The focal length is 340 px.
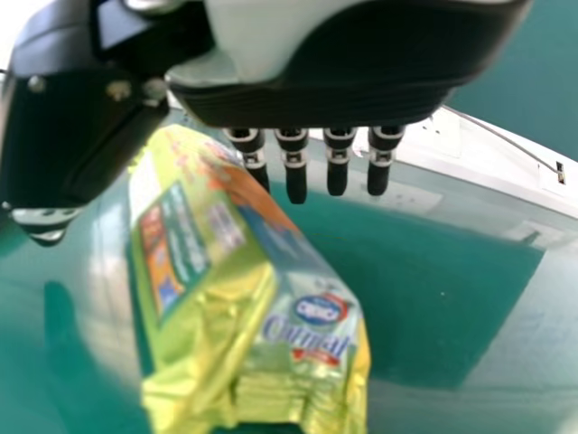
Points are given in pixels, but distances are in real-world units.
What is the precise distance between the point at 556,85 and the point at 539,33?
0.097 metres

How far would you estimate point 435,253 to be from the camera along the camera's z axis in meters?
0.210

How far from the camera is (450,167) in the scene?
1.527ft

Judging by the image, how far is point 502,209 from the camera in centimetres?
39.8

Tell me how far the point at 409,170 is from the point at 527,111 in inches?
11.11

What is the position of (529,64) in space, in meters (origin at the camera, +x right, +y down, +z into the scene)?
(0.369, -0.254, 0.477)

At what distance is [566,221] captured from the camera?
43.9 cm

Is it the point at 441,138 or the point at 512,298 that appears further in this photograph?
the point at 441,138

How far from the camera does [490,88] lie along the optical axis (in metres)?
0.500

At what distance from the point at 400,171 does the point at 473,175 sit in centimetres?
13.4

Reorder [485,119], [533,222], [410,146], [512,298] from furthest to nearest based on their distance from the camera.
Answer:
[485,119] → [410,146] → [533,222] → [512,298]

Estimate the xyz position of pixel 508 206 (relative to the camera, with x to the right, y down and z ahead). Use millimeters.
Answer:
(262, -8, 414)

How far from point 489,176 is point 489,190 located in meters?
0.023

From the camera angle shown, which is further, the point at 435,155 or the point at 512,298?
the point at 435,155

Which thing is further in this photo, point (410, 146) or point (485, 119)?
point (485, 119)

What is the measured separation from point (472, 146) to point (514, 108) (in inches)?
5.24

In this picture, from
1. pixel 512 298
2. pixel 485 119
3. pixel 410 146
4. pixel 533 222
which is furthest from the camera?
pixel 485 119

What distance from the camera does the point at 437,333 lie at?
0.141m

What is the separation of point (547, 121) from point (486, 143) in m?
0.160

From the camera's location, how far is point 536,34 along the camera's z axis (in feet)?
1.490

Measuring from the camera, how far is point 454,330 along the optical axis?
0.474 ft

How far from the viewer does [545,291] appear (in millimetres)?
196

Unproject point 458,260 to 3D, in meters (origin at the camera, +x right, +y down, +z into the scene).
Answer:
(0.094, 0.032, 0.208)
